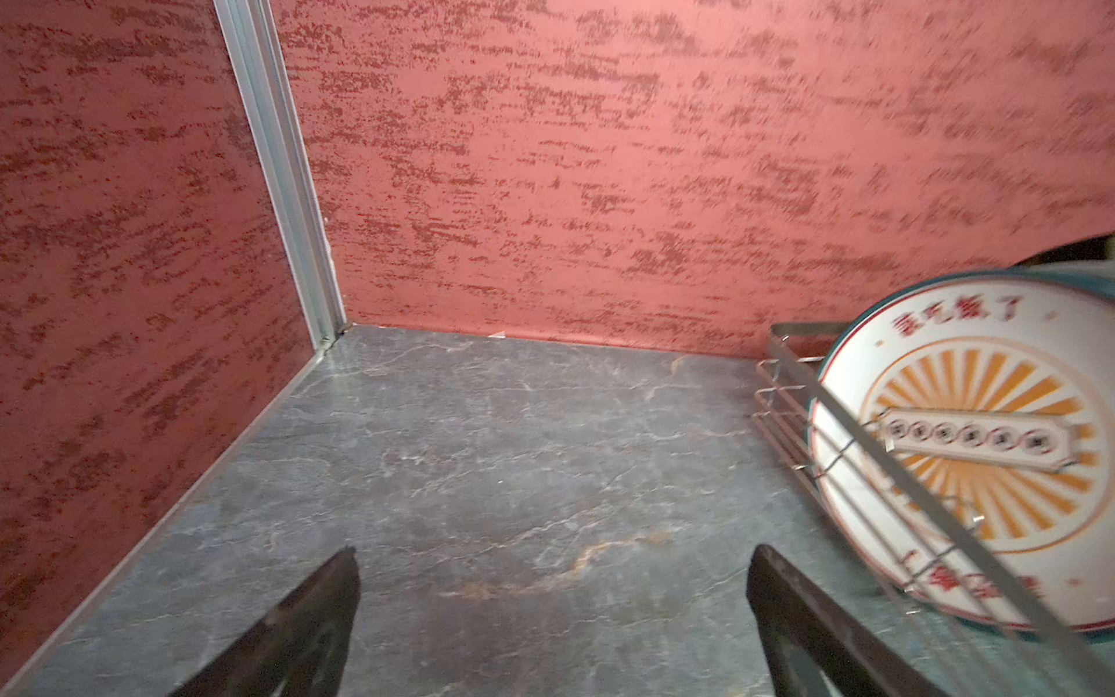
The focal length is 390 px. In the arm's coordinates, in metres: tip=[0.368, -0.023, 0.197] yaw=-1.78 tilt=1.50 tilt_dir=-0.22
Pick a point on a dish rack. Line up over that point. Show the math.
Dish rack: pixel (989, 661)
Going straight down, the gripper lands: below the image
Gap right in the image ≈ 0.299 m
Gap up in the image ≈ 0.060 m
Image right, in the arm's axes = (cos(yaw), sin(yaw)) = (cos(-1.78), sin(-1.78)) = (-0.208, -0.978)
Image up, in the arm's axes = (-sin(yaw), cos(yaw)) = (0.978, -0.208)
Move = gap right × image right + gap up × image up = 0.299 × (-0.208, -0.978) + 0.060 × (0.978, -0.208) = (-0.004, -0.305) m
Target = tip + move = (0.368, -0.023) + (-0.004, -0.305) = (0.364, -0.328) m
Length of the move = √((-0.004)² + (-0.305)²) = 0.305 m
Lined up before moving (within 0.02 m)? 0.305 ≥ 0.02, so no
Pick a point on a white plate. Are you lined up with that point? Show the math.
White plate: pixel (985, 354)
Going straight down, the gripper lands: below the image
Gap right in the image ≈ 0.281 m
Gap up in the image ≈ 0.153 m
Image right, in the arm's axes = (cos(yaw), sin(yaw)) = (cos(-1.78), sin(-1.78)) = (-0.208, -0.978)
Image up, in the arm's axes = (-sin(yaw), cos(yaw)) = (0.978, -0.208)
Move = gap right × image right + gap up × image up = 0.281 × (-0.208, -0.978) + 0.153 × (0.978, -0.208) = (0.091, -0.307) m
Target = tip + move = (0.368, -0.023) + (0.091, -0.307) = (0.459, -0.330) m
Length of the move = √(0.091² + (-0.307)²) = 0.320 m
Lined up (within 0.02 m)? 0.320 ≥ 0.02, so no
